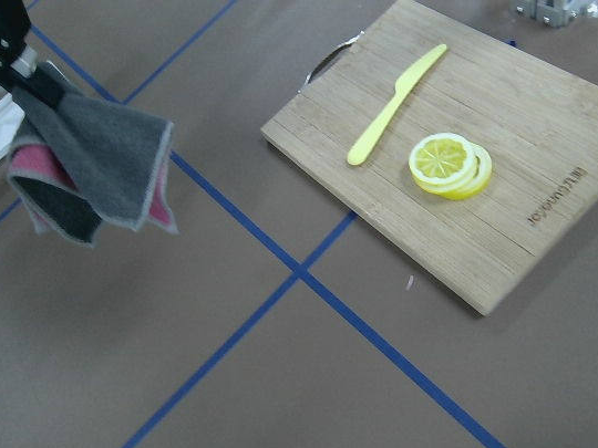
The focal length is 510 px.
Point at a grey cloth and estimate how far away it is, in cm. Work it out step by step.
Location: (111, 146)
Edges: (26, 117), (156, 180)
Apparent span = √((156 − 26)² + (180 − 117)²) = 144 px
Real span ≈ 12.2 cm
Distance = focal length × real span / apparent span = 510 × 12.2 / 144 = 43.2 cm
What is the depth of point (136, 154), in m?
0.419
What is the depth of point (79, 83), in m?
0.768
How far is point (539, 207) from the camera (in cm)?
44.8
